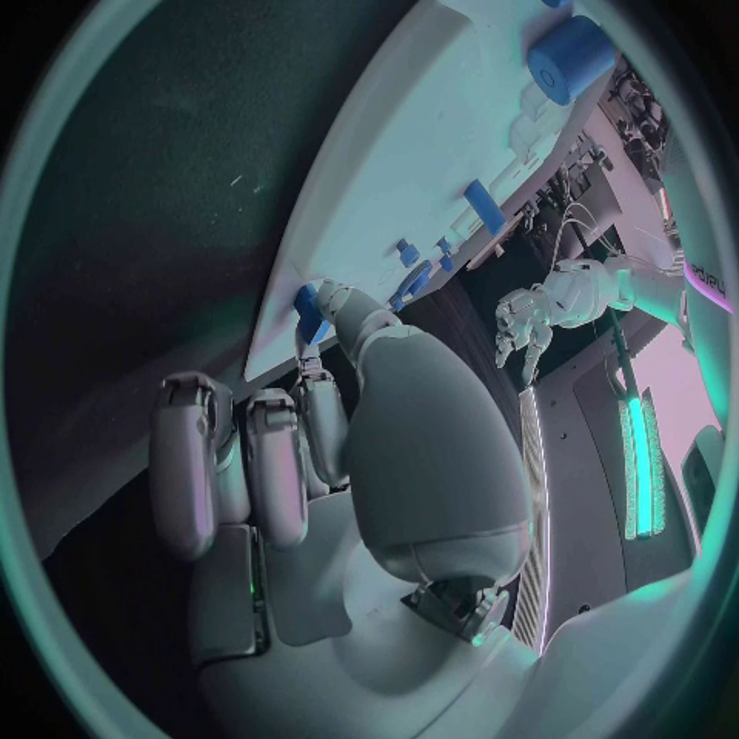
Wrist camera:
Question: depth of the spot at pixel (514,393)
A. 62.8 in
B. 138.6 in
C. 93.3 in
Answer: C.

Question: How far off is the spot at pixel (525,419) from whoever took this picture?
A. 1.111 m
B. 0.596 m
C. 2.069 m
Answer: C.

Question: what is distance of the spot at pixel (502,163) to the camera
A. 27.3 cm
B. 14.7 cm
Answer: B.

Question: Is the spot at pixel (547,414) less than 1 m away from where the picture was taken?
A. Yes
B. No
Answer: B.

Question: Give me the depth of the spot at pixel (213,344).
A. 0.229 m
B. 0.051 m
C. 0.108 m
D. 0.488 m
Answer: C.

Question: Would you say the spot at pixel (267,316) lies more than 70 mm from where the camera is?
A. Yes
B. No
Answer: A.

